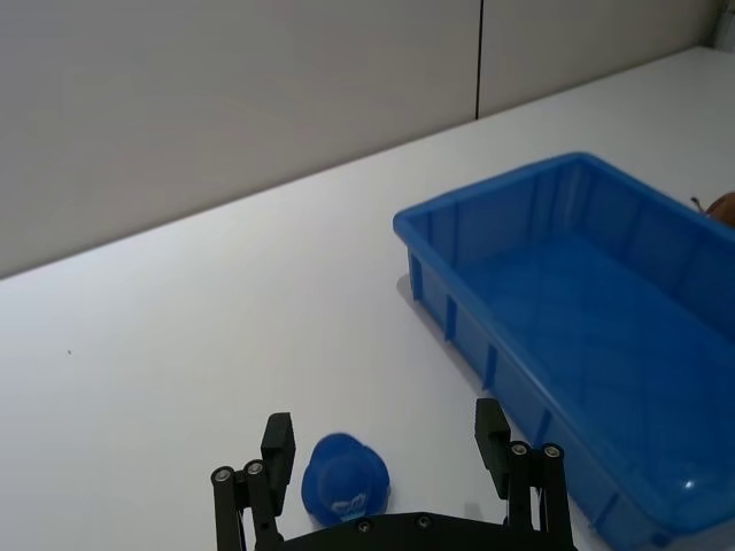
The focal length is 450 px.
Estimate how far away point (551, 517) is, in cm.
14.0
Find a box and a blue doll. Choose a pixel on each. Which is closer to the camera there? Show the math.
Box: pixel (505, 187), depth ≈ 34.7 cm
Blue doll: pixel (342, 483), depth ≈ 22.3 cm
Depths: 22.3 < 34.7
Closer to the camera: blue doll
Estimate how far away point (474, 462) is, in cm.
26.2
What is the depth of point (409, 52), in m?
0.504
